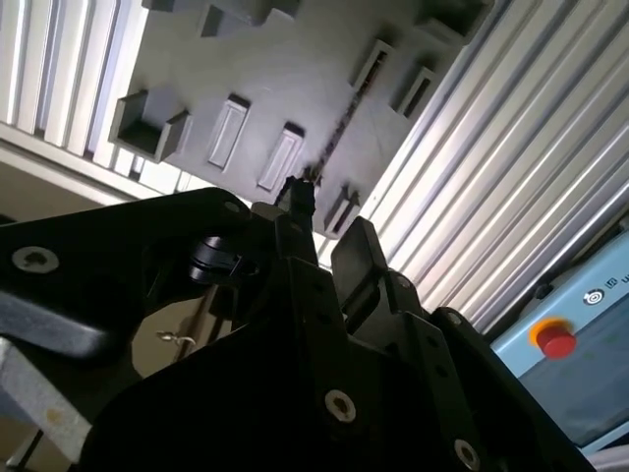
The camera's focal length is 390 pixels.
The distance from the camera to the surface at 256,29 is 27.0 centimeters.
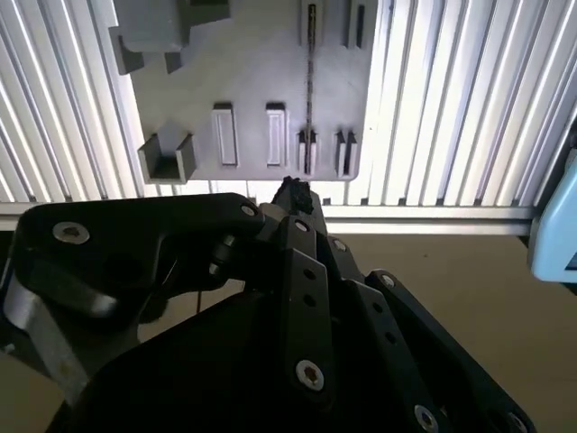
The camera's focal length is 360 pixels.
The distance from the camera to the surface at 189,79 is 30.6 centimeters.
